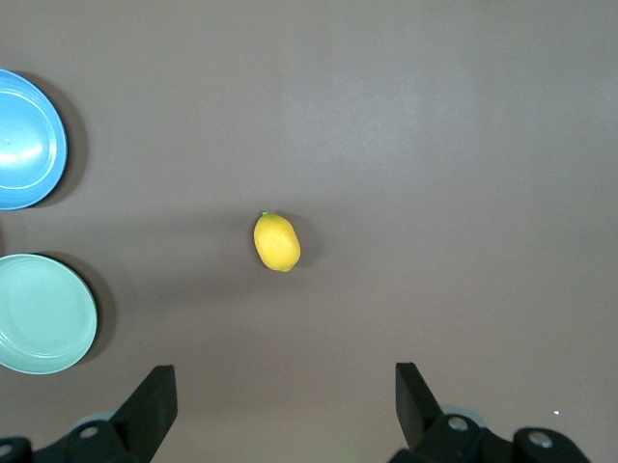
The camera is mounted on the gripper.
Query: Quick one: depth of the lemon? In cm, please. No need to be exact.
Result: 52 cm
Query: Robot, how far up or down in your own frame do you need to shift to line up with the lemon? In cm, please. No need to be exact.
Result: up by 1 cm
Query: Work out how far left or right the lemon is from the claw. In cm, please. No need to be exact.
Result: left by 4 cm
